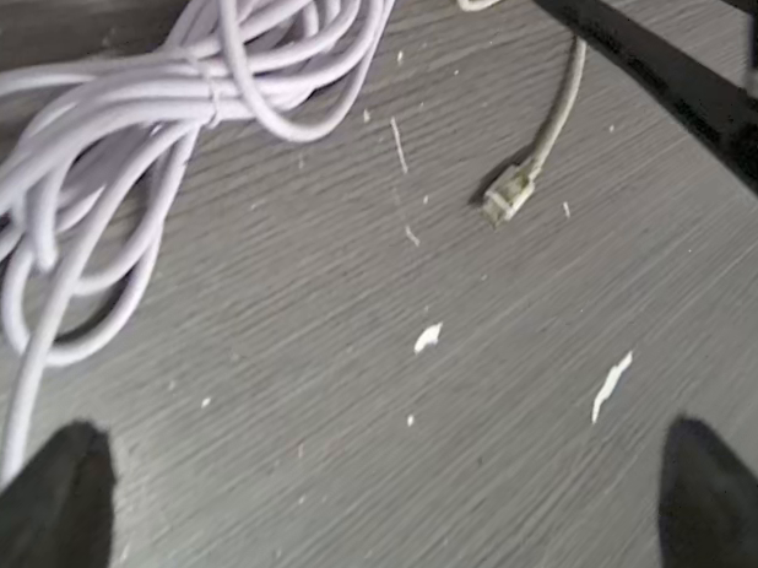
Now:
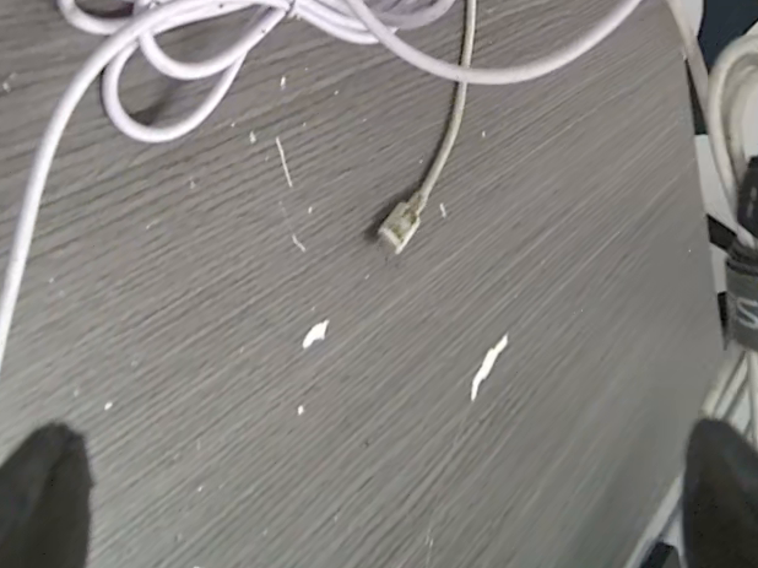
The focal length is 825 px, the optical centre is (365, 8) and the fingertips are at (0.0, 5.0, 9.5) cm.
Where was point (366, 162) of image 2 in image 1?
[486, 151]
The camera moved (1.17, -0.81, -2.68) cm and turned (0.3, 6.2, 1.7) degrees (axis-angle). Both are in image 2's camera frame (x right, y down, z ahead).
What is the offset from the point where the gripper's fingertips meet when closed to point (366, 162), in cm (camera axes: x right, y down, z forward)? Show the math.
In image 1: (486, 151)
Lens distortion: small
Corrected for the turn = (486, 151) rotated by (-0.3, -6.2, -1.7) degrees = (400, 152)
Shift in x = 400 - 366 = 34 px
Pixels from centre = 400 - 365 = 35 px
Depth = (focal length × move right - pixels from centre × move ahead) / shift = (825 × 1.17 - 35 × (-2.68)) / 34 = (965.25 - (-93.8)) / 34 = 1059.05 / 34 = 31.1 cm
Right of the camera ≈ 0.0 cm
Down from the camera ≈ 5.5 cm
Offset = (right, down, depth) - fingertips = (0.0, 5.5, 31.1) - (0.0, 5.0, 9.5) = (0.0, 0.5, 21.6) cm
If I closed now, would that point be between the fingertips? no
